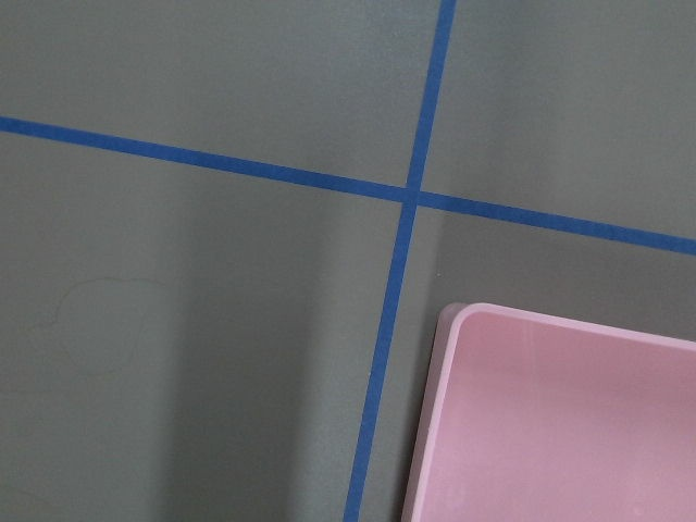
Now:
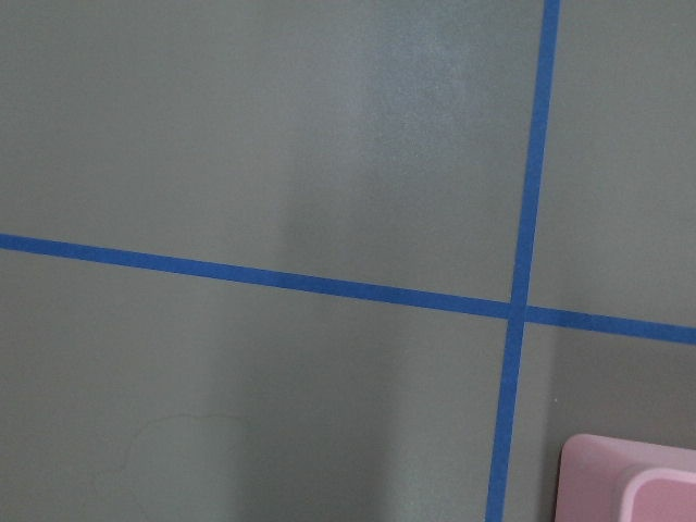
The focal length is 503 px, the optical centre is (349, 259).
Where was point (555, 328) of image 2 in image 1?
[443, 213]
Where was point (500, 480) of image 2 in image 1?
[386, 340]
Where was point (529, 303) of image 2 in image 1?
[421, 189]
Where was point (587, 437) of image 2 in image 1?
[459, 304]
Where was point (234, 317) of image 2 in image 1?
[156, 191]
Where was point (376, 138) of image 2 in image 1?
[294, 29]
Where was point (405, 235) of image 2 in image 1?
[315, 123]
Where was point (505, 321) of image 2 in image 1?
[399, 204]
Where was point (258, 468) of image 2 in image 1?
[176, 325]
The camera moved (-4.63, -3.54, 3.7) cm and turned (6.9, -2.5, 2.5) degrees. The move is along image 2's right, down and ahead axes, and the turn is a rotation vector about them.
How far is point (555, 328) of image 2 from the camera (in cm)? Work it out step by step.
Match in image 1: (443, 213)
Lens distortion: small
Without the rotation = (443, 213) rotated by (-6.9, 2.5, -2.5) degrees = (465, 269)
Shift in x = 465 − 555 = -90 px
Pixels from centre = 465 − 349 = 116 px
Depth = (focal length × move right − pixels from centre × move ahead) / shift = (503 × (-4.63) − 116 × 3.7) / (-90) = (-2328.89 − 429.2) / (-90) = -2758.09 / (-90) = 30.6 cm
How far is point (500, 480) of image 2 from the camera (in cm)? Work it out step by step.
Match in image 1: (386, 340)
Lens distortion: small
Without the rotation = (386, 340) rotated by (-6.9, 2.5, -2.5) degrees = (414, 402)
Shift in x = 414 − 500 = -86 px
Pixels from centre = 414 − 349 = 65 px
Depth = (focal length × move right − pixels from centre × move ahead) / shift = (503 × (-4.63) − 65 × 3.7) / (-86) = (-2328.89 − 240.5) / (-86) = -2569.39 / (-86) = 29.9 cm
